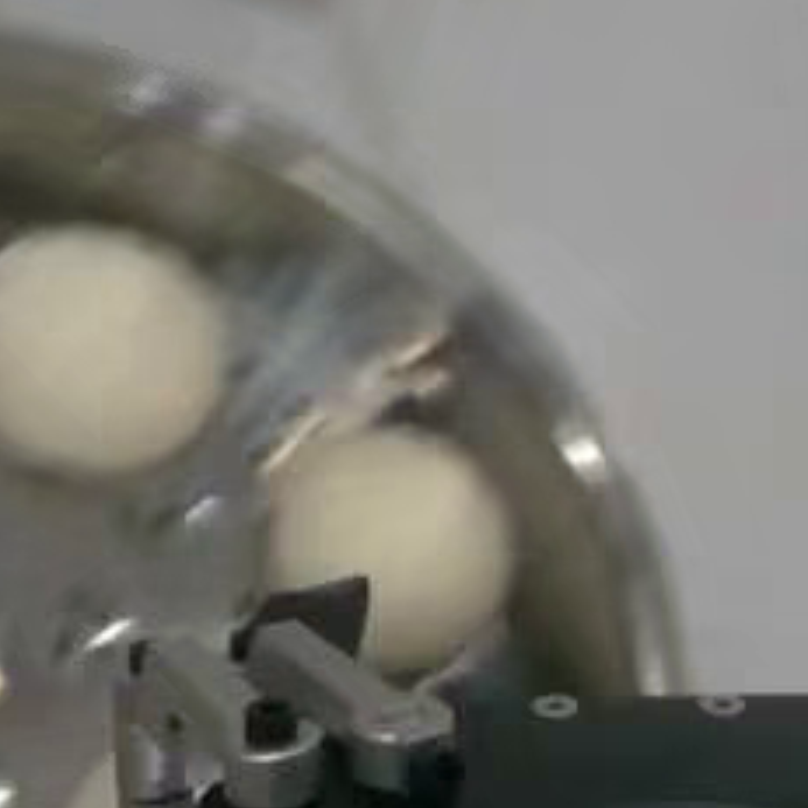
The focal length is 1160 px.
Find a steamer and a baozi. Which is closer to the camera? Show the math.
Steamer: at (585, 505), depth ≈ 36.1 cm
Baozi: at (85, 348), depth ≈ 31.4 cm
Comparison: 31.4 < 36.1
Closer: baozi
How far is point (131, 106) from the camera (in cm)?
34.1
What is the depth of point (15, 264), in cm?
32.0
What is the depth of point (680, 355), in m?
0.60
